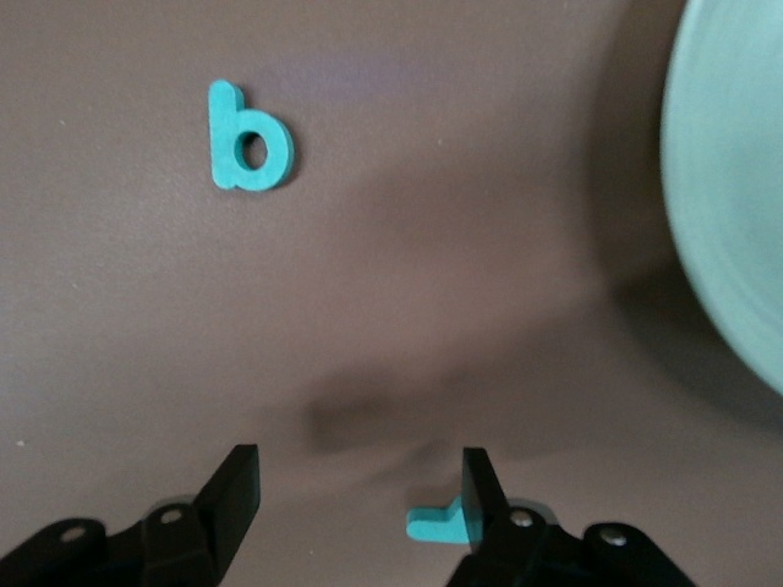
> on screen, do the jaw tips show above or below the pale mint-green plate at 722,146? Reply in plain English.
The jaw tips appear below the pale mint-green plate at 722,146 in the photo.
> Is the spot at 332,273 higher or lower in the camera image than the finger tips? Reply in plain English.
The spot at 332,273 is higher in the camera image.
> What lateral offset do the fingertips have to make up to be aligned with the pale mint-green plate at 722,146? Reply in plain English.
To be in line with the pale mint-green plate at 722,146, the fingertips should slide 0.11 m right.
